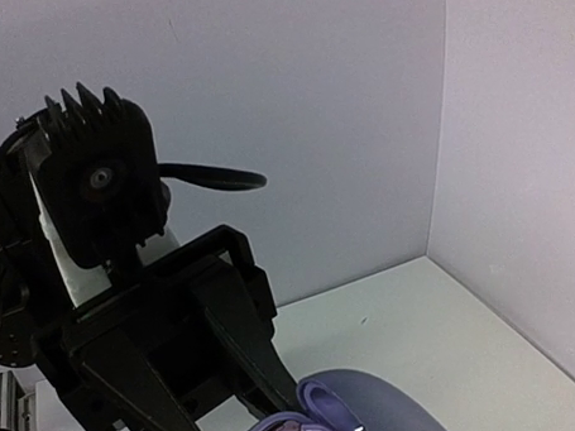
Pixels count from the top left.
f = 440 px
**Question:** So how far is the spot at [557, 115] from the spot at [66, 214]?
[A] 55.3 centimetres
[B] 38.2 centimetres
**Answer:** A

**Question:** Find the depth of the spot at [87, 173].
[A] 24.1 centimetres
[B] 11.0 centimetres
**Answer:** B

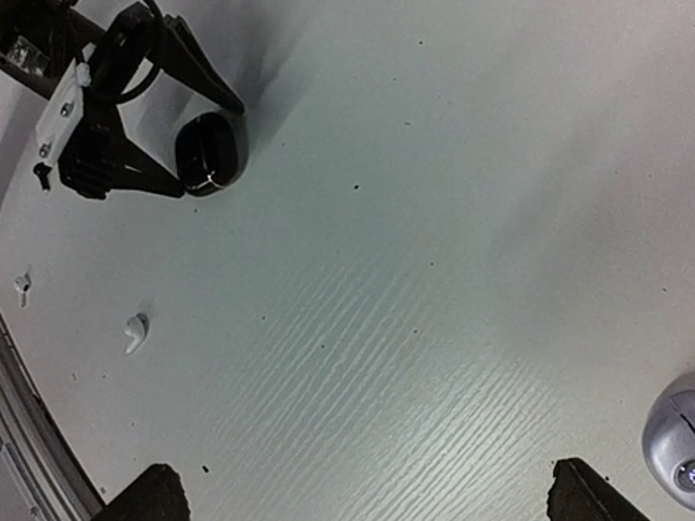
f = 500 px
**Question:** So how far is the spot at [163, 514] from the spot at [575, 515]?
[A] 3.8 centimetres
[B] 7.9 centimetres
[C] 1.9 centimetres
**Answer:** B

**Question:** Find the depth of the spot at [669, 337].
[A] 43.9 centimetres
[B] 199.9 centimetres
[C] 20.6 centimetres
[D] 93.7 centimetres
**Answer:** C

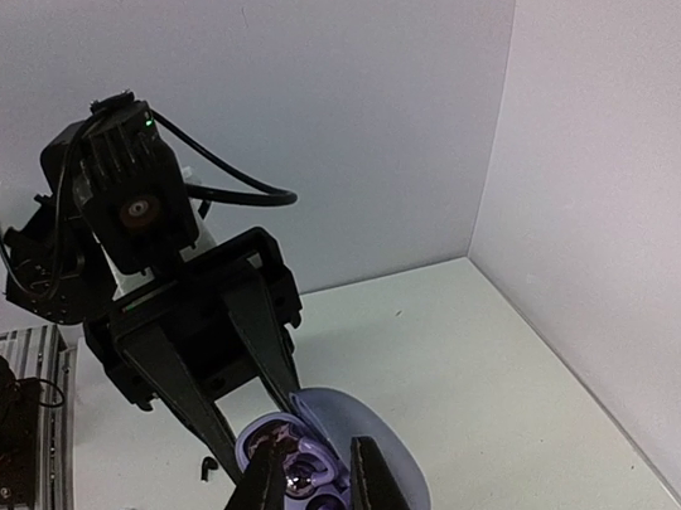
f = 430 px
**Question:** So how far is the spot at [168, 508] from the spot at [414, 171]?
[A] 32.1 centimetres
[B] 17.8 centimetres
[C] 58.0 centimetres
**Answer:** C

**Question:** Find the depth of the spot at [168, 508].
[A] 22.9 centimetres
[B] 40.9 centimetres
[C] 72.8 centimetres
[D] 129.7 centimetres
**Answer:** B

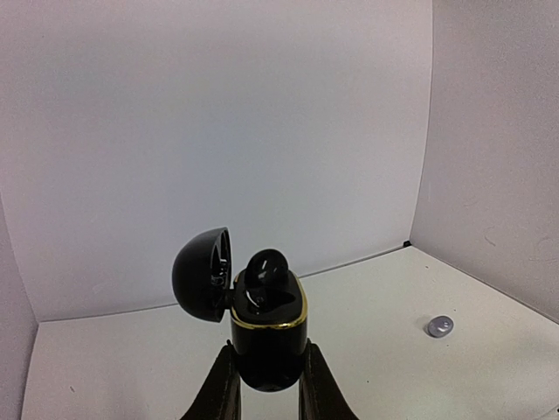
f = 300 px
**Question:** So how far is the spot at [403, 155] from the spot at [297, 88]?
[A] 166.1 centimetres
[B] 85.3 centimetres
[C] 22.5 centimetres
[D] 43.8 centimetres
**Answer:** D

**Question:** Find the depth of the spot at [221, 14].
[A] 106.4 centimetres
[B] 71.8 centimetres
[C] 157.9 centimetres
[D] 48.4 centimetres
**Answer:** D

